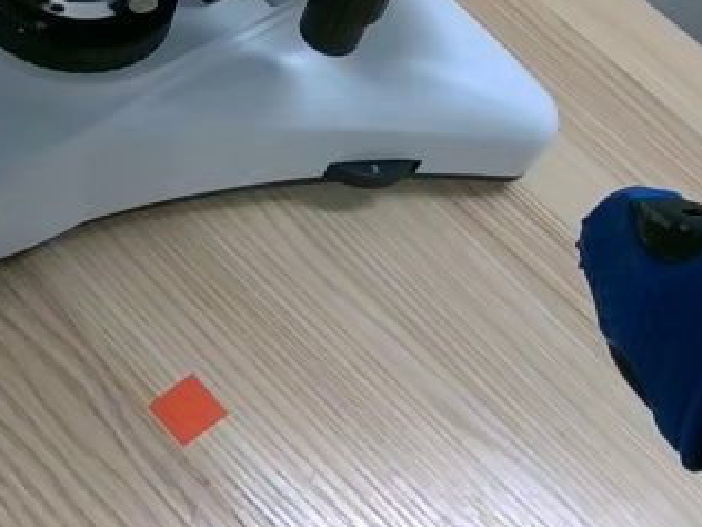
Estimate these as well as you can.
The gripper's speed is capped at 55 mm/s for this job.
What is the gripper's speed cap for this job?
The gripper's speed is capped at 55 mm/s.
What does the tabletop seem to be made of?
It looks like light wood or a wood-effect laminate with a streaky grain.
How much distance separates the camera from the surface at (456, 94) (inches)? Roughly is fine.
Approximately 14 in.
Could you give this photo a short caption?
Orange square beside a white microscope base
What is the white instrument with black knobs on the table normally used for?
magnifying tiny things
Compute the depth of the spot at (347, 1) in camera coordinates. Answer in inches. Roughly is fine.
I'd say 11 in.
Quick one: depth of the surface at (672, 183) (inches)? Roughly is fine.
The depth is 18 in.
